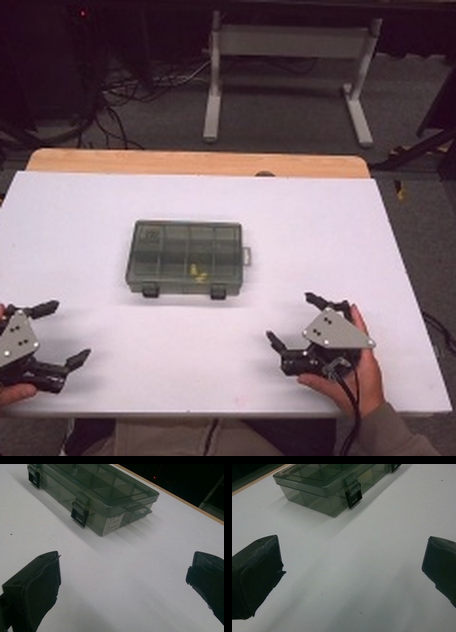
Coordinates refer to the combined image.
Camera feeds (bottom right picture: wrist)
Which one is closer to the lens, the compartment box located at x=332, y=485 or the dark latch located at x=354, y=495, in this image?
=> the compartment box
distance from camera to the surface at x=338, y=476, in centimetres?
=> roughly 19.2 centimetres
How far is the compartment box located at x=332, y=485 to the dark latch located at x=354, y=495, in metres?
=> roughly 0.039 metres
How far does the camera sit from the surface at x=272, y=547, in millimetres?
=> roughly 83 millimetres
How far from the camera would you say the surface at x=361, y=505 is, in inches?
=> roughly 8.8 inches
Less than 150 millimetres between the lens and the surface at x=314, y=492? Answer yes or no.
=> no
